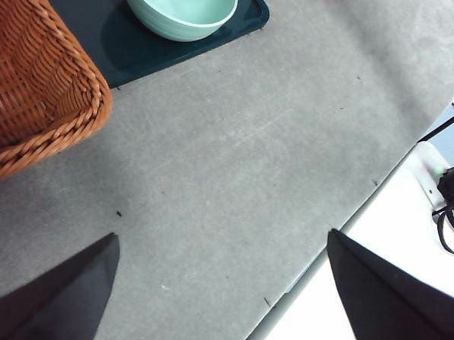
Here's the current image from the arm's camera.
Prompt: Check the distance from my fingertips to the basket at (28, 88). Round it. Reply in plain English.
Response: Distance is 10 in.

